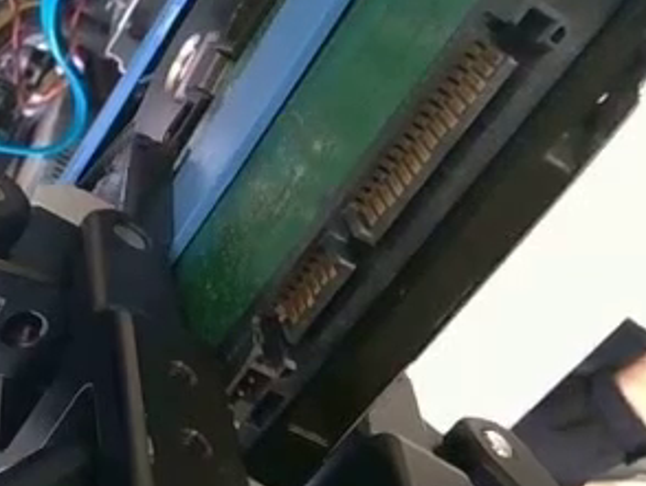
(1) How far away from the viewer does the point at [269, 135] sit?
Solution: about 4.9 inches
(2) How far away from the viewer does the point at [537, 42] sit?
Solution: about 3.7 inches
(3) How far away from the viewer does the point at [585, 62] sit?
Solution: about 3.7 inches
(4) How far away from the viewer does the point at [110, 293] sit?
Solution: about 3.9 inches
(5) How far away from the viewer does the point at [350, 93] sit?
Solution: about 4.4 inches
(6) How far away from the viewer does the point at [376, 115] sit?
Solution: about 4.1 inches
